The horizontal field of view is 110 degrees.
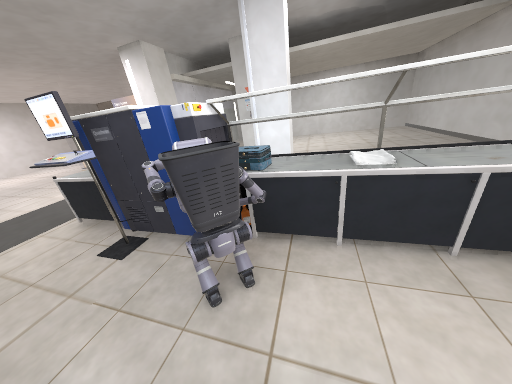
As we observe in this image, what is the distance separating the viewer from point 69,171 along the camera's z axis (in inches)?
306.64

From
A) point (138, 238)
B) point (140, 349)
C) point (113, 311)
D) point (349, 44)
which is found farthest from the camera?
point (349, 44)

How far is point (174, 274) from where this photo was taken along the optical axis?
5.429 ft

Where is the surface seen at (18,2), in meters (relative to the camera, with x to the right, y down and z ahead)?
(-3.525, -2.813, 2.669)

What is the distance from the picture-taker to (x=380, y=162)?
1486 mm

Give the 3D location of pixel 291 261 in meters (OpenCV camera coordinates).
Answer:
(0.320, 0.627, 1.622)

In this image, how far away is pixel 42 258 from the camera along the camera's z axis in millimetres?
2145

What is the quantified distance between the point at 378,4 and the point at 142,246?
677.9 cm

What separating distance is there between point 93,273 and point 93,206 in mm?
1287

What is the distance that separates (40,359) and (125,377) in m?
0.656

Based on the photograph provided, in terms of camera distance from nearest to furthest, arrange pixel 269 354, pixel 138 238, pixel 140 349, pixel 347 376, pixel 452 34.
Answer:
pixel 347 376 < pixel 269 354 < pixel 140 349 < pixel 138 238 < pixel 452 34

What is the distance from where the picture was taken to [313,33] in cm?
528.3

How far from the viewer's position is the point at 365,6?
4.151 meters

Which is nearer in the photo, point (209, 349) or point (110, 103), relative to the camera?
point (209, 349)

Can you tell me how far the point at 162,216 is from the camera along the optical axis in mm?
2088

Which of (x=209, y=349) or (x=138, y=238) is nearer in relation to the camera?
(x=209, y=349)

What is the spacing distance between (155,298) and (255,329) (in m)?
0.860

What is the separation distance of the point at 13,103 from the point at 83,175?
1160.0 centimetres

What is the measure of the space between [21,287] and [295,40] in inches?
304.05

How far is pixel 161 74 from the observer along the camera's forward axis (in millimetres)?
4862

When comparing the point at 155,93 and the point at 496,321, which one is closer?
the point at 496,321

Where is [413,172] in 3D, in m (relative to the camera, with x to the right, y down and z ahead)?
(1.135, -0.141, 1.296)

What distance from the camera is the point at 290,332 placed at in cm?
110.6
